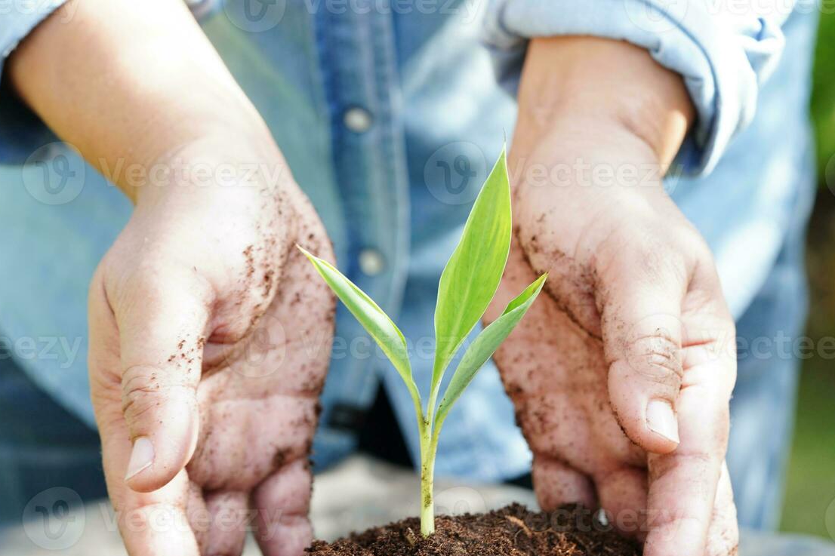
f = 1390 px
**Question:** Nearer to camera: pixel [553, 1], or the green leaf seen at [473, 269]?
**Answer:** green leaf seen at [473, 269]

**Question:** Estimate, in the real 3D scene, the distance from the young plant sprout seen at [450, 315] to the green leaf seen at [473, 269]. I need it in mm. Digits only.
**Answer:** 16

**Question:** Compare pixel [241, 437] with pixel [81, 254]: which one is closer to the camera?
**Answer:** pixel [241, 437]

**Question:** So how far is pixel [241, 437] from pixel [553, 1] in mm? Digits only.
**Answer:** 195

